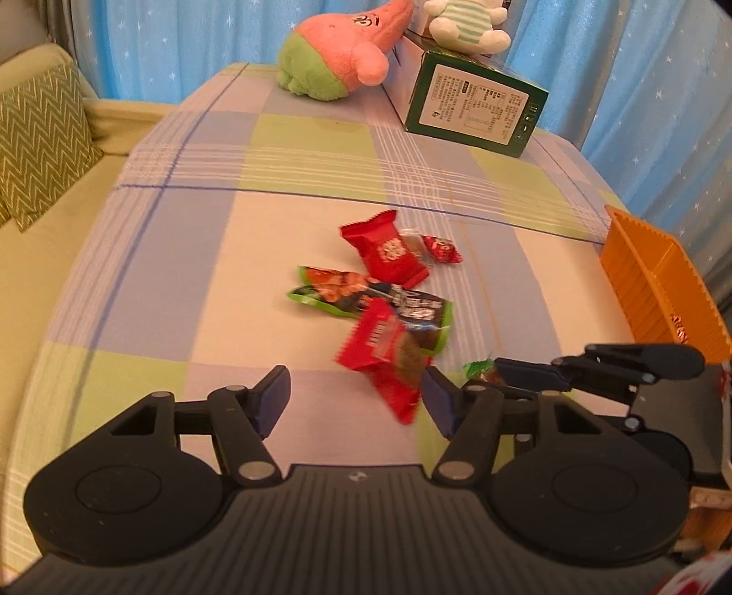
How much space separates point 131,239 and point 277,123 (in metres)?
0.239

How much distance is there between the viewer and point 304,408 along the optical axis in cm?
19.6

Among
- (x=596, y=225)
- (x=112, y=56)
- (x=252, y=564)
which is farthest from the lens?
(x=112, y=56)

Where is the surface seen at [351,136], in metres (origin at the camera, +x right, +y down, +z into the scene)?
(-0.008, -0.191, 0.398)

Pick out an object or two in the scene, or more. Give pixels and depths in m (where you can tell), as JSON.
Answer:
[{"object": "green packet", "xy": [330, 288], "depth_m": 0.229}, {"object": "checked tablecloth", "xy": [182, 274], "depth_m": 0.233}, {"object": "zigzag cushion", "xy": [36, 137]}, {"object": "pink-and-green plush", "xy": [338, 60], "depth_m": 0.395}, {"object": "dark packet", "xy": [416, 311], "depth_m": 0.235}, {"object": "small red candy", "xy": [441, 249], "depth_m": 0.276}]

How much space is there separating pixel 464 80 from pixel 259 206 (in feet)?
1.055

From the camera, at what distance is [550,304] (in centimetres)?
29.3

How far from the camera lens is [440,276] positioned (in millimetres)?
284

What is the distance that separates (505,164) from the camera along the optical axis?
1.475 feet

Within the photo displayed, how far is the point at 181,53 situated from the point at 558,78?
1.037m

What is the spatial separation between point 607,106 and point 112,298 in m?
1.026

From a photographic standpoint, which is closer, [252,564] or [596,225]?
[252,564]

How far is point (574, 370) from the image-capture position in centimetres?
17.0

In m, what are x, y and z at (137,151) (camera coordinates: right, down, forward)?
(-0.253, -0.159, 0.311)

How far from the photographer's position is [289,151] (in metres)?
0.354

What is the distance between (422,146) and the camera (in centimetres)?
42.2

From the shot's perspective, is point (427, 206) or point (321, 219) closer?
point (321, 219)

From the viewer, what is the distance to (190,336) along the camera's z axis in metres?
0.207
